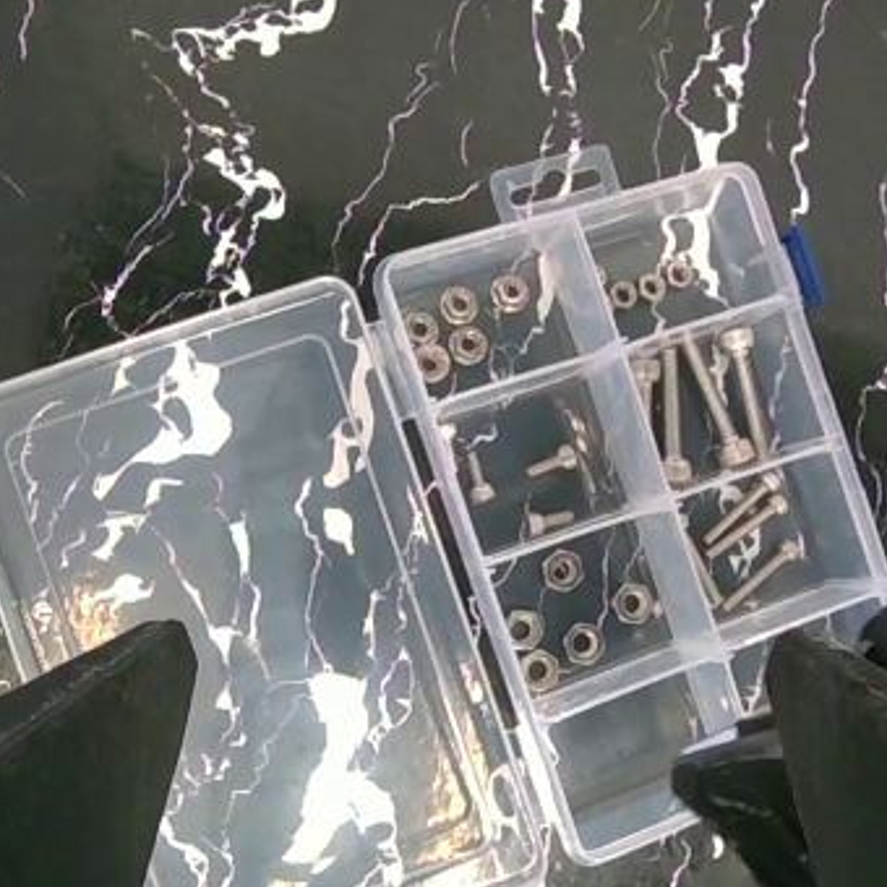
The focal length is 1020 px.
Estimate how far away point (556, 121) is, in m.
0.36
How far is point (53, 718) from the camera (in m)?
0.10
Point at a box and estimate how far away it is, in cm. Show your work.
Location: (635, 465)
Edge pixels: (327, 279), (544, 844)
Apparent size = sqrt((544 - 327)**2 + (844 - 279)**2) = 605 px
Actual size ~ 20.5 cm
Depth = focal length * actual size / apparent size = 1020 * 20.5 / 605 = 34.6 cm
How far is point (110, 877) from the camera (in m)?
0.12
